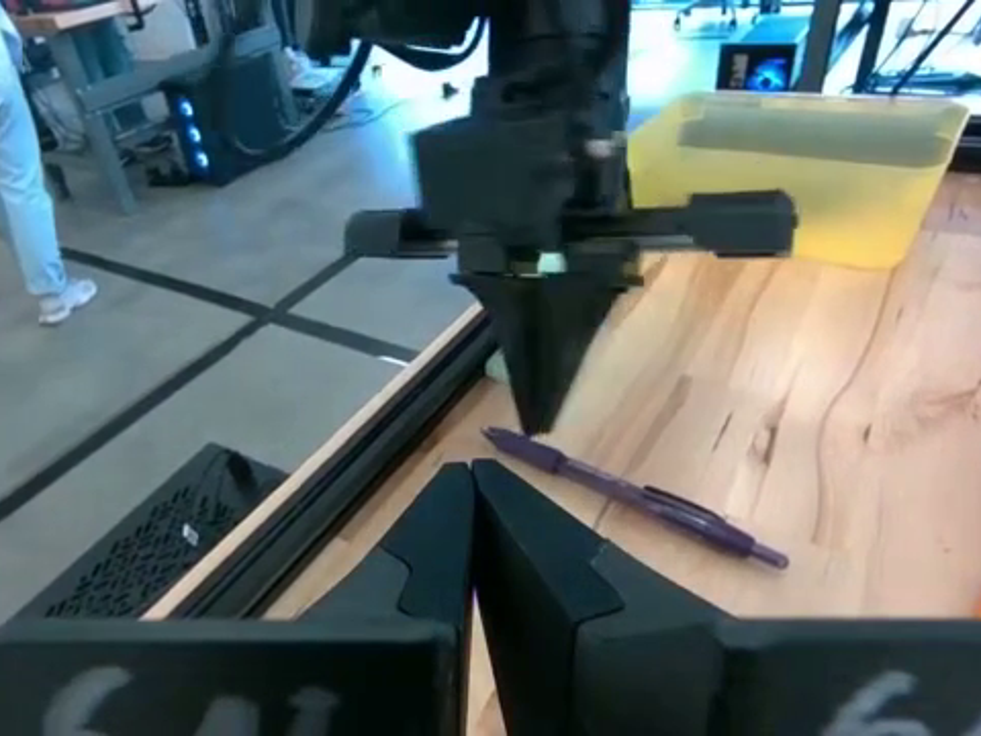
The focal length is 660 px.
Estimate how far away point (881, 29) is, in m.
2.473
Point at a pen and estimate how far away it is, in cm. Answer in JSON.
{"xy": [634, 495], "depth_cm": 28.3}
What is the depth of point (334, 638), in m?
0.035
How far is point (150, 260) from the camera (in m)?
2.599
